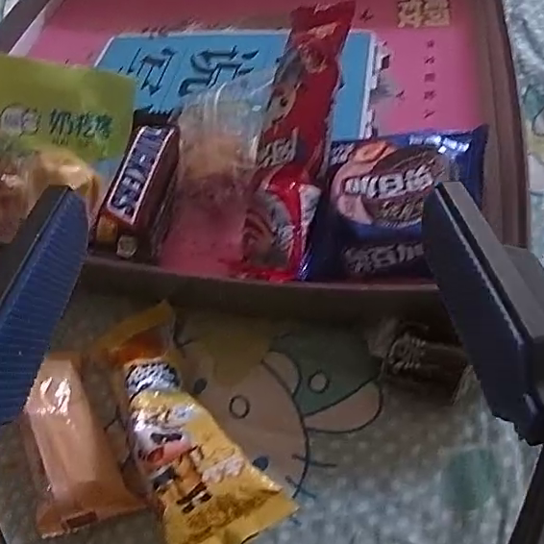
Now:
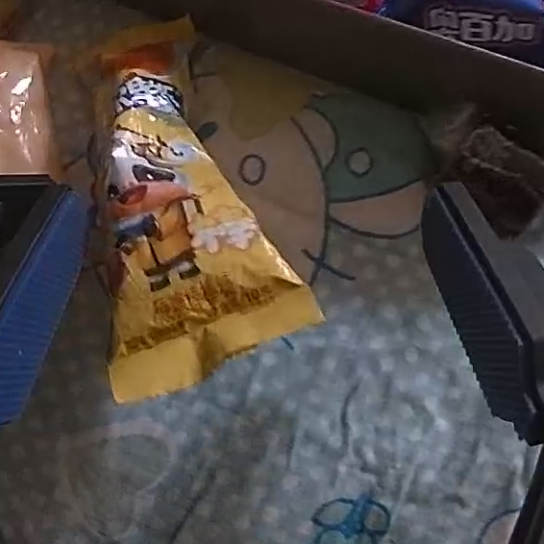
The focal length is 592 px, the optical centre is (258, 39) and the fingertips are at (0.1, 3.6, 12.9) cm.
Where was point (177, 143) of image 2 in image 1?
[178, 407]
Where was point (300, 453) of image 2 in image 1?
out of view
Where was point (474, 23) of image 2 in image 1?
[380, 254]
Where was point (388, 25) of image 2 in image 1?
[309, 288]
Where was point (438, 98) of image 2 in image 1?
[367, 319]
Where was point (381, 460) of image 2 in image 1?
out of view
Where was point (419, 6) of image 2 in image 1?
[335, 252]
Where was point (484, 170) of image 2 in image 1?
[408, 369]
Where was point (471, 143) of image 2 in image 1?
[394, 352]
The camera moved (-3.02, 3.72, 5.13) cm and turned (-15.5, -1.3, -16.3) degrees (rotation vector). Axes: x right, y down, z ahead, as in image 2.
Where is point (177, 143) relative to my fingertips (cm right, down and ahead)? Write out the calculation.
In image 1: (178, 407)
Lens distortion: too large to triangulate
Depth by eye: about 13.3 cm
Right of the camera = (x - centre x) * depth / focal length = (177 - 258) * 13.3 / 592 = -1.8 cm
Down from the camera = (y - centre y) * depth / focal length = (143 - 39) * 13.3 / 592 = 2.3 cm
Offset = (right, down, depth) - fingertips = (-1.8, 2.3, 13.3) - (0.1, 3.6, 12.9) = (-1.9, -1.3, 0.4) cm
Between the fingers? maybe
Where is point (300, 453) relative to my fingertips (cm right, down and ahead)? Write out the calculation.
In image 1: out of view, so can't triangulate
Depth by eye: about 11.3 cm
Right of the camera: about 1.0 cm
Down from the camera: about 9.6 cm
Offset = (right, down, depth) - fingertips = (1.0, 9.6, 11.3) - (0.1, 3.6, 12.9) = (0.9, 6.0, -1.6) cm
Between the fingers? no
